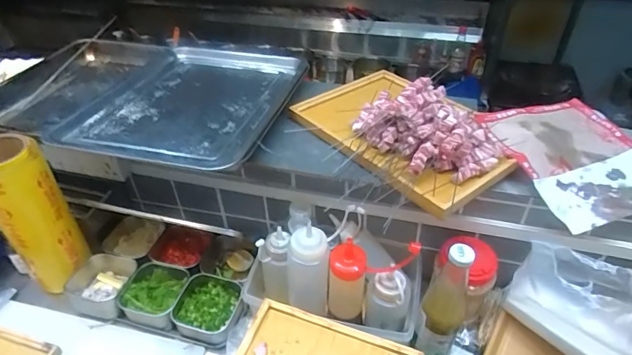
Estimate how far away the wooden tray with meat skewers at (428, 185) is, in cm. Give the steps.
Edge pixels: (289, 107), (515, 167)
Real span: about 39.8 cm
Apparent span = sqrt((515 - 289)^2 + (167 - 107)^2) = 234 px
Focal length: about 430 px
Distance = focal length * real span / apparent span = 430 * 39.8 / 234 = 73.1 cm
